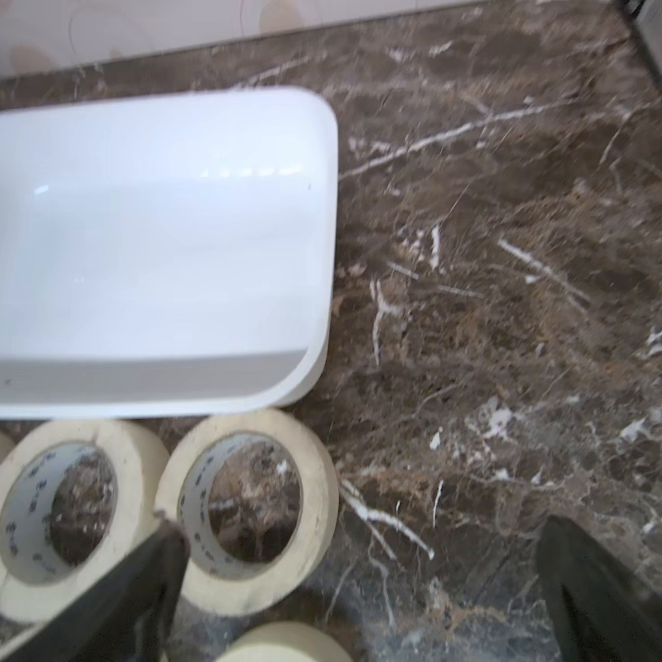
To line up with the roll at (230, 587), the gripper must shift left.
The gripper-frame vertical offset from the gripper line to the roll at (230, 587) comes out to 0.134 metres down.
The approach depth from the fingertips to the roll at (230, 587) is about 0.067 metres.
